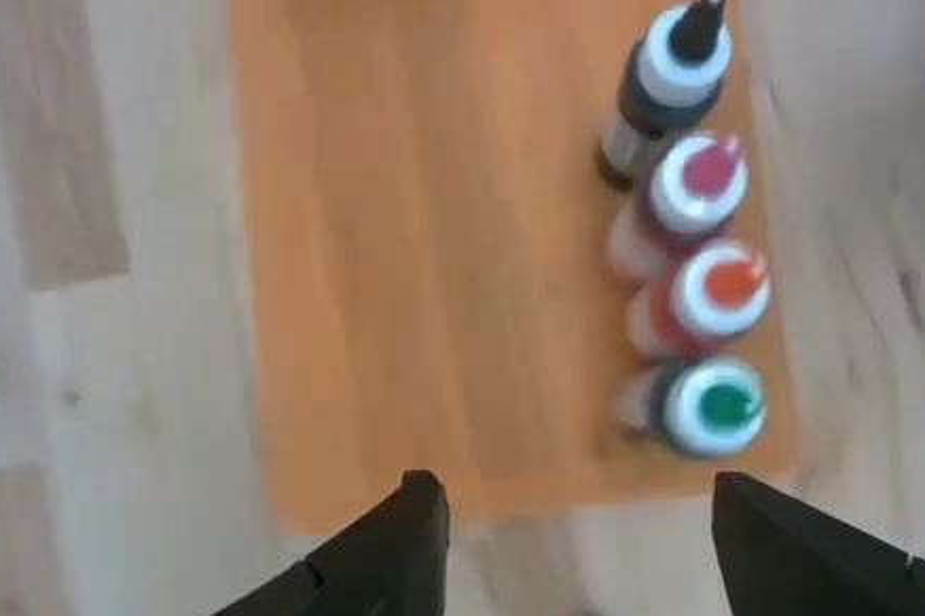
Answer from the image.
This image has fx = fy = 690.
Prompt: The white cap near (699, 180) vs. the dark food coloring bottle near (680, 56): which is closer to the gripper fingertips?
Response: the white cap

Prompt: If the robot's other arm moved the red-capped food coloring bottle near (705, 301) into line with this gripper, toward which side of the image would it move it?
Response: left

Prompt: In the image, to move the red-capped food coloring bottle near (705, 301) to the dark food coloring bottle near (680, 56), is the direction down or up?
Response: up

